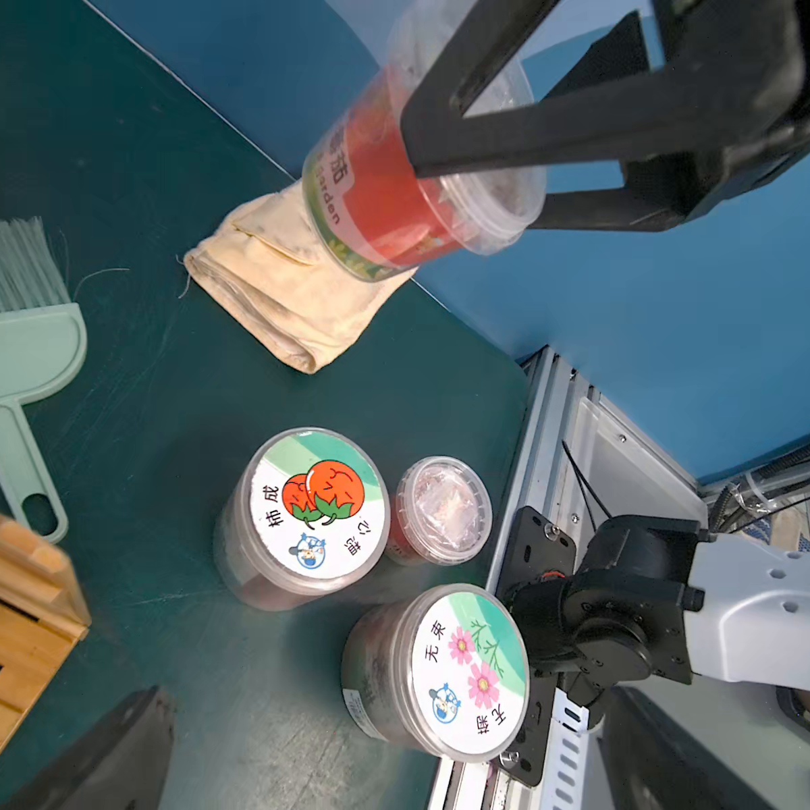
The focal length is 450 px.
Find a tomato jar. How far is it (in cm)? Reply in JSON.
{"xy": [302, 530], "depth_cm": 22.5}
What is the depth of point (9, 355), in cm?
25.9
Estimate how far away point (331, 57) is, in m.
0.396
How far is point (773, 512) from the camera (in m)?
0.542
